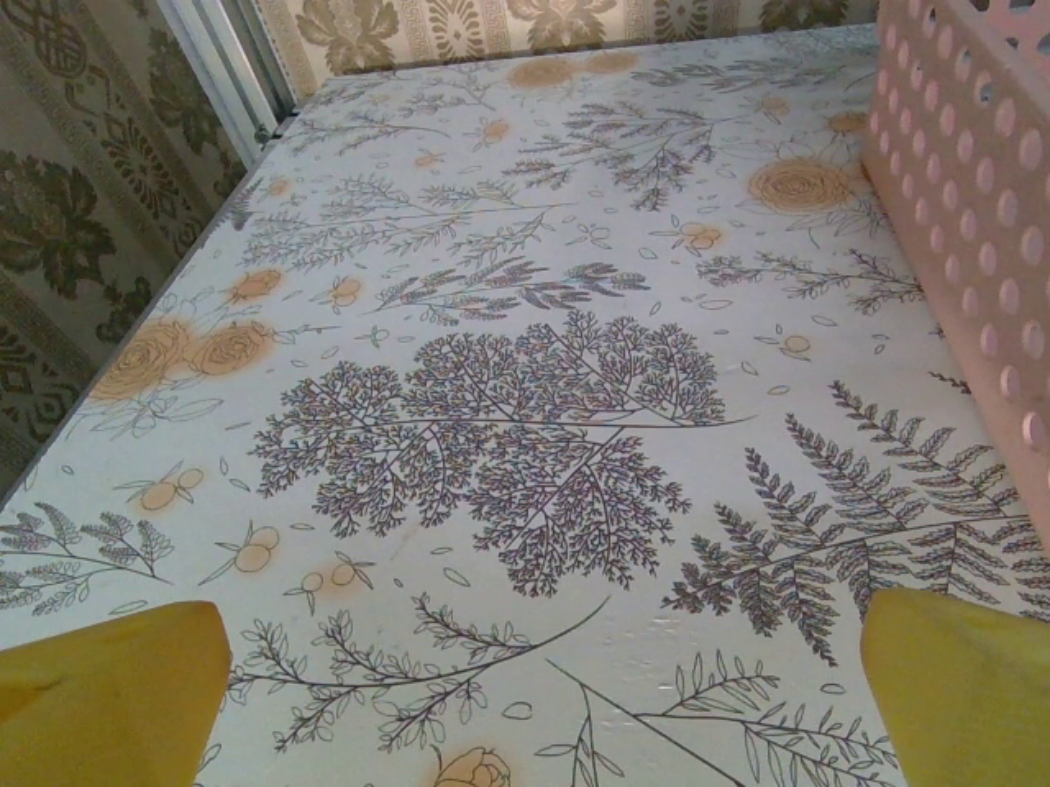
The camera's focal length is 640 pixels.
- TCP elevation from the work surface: 0.07 m
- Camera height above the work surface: 0.16 m
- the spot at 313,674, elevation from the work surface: 0.00 m
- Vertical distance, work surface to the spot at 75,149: 0.03 m
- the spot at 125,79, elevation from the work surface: 0.04 m
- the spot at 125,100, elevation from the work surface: 0.03 m
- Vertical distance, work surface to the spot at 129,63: 0.05 m
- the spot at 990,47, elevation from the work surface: 0.08 m
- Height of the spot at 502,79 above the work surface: 0.00 m
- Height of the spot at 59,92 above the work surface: 0.06 m
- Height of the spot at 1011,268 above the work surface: 0.04 m
